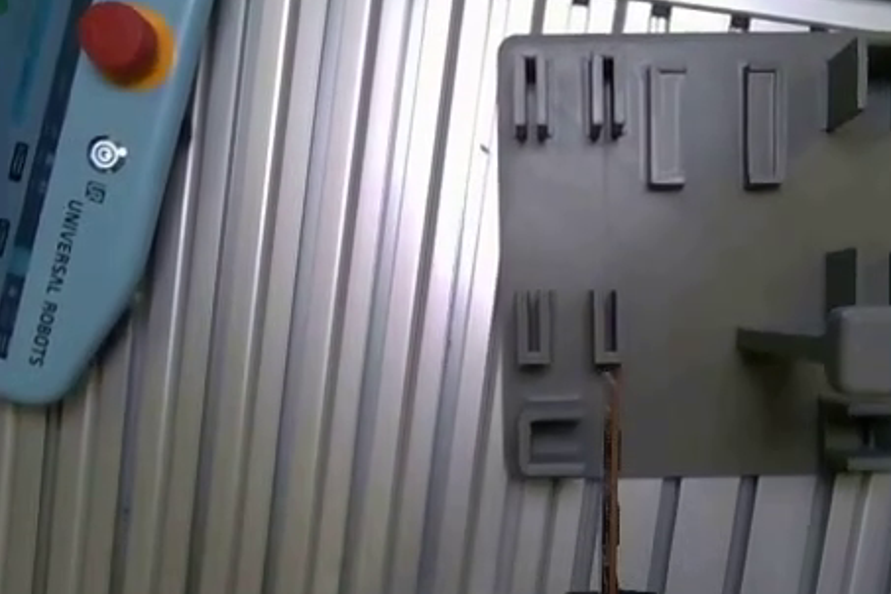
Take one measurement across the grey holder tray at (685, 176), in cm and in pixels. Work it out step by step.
Physical size ≈ 21.5 cm
Opposite edges: (718, 36), (718, 475)
Apparent size = 475 - 36 = 439 px
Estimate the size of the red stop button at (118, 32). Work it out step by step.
Physical size ≈ 3.3 cm
Opposite edges: (118, 2), (118, 83)
Apparent size = 83 - 2 = 81 px
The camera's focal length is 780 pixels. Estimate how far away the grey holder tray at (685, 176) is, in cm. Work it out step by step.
Depth = focal length · physical size / apparent size = 780 · 21.5 / 439 = 38.2 cm
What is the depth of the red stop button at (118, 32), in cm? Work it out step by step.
Depth = focal length · physical size / apparent size = 780 · 3.3 / 81 = 31.8 cm
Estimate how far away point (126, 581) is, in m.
0.399
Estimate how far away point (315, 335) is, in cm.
39.0
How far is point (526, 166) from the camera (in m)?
0.378
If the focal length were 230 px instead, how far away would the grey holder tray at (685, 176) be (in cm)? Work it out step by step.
Depth = focal length · physical size / apparent size = 230 · 21.5 / 439 = 11.3 cm
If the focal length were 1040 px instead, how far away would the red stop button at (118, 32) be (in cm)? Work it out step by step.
Depth = focal length · physical size / apparent size = 1040 · 3.3 / 81 = 42.4 cm
